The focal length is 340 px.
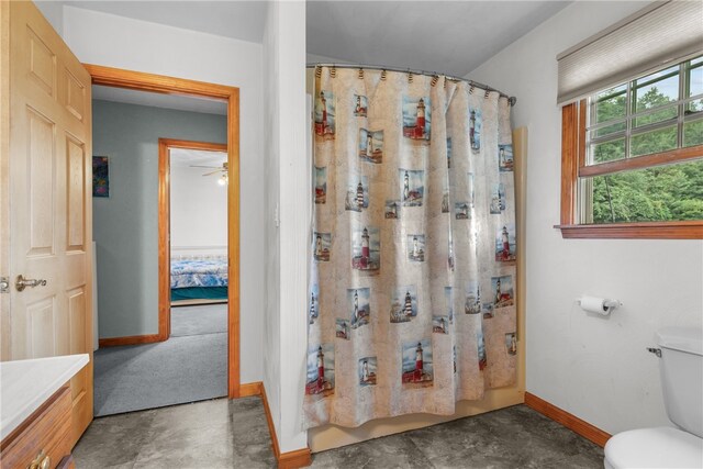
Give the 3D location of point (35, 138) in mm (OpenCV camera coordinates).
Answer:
(-1406, -426, 1521)

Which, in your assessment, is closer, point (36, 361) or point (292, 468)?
point (36, 361)

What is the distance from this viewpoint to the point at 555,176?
7.04ft

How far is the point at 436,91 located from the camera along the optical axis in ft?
6.64

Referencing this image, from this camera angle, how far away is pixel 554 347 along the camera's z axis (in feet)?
7.11

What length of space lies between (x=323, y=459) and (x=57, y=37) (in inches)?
99.4

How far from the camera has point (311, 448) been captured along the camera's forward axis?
1.79 meters

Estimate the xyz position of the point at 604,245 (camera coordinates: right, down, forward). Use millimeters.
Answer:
(1389, 60, 1874)

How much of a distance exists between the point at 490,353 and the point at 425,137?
1.47m

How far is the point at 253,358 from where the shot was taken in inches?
99.4

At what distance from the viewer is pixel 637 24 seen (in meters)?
1.68

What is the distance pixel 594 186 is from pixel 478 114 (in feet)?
2.65

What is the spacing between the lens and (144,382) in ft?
8.62

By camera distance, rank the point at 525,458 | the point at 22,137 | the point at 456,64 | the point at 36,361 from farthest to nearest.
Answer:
the point at 456,64 > the point at 525,458 > the point at 22,137 > the point at 36,361

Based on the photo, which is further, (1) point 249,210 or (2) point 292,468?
(1) point 249,210

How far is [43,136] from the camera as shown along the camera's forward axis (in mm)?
1581

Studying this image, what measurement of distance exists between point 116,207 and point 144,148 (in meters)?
0.68

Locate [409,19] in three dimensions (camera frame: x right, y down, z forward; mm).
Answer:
(370, -1381, 2191)

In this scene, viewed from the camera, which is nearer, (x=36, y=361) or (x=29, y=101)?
(x=36, y=361)

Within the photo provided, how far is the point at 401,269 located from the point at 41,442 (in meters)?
1.52

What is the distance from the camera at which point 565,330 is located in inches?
82.7

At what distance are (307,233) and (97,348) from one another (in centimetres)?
302

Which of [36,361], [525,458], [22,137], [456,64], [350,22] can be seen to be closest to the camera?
[36,361]
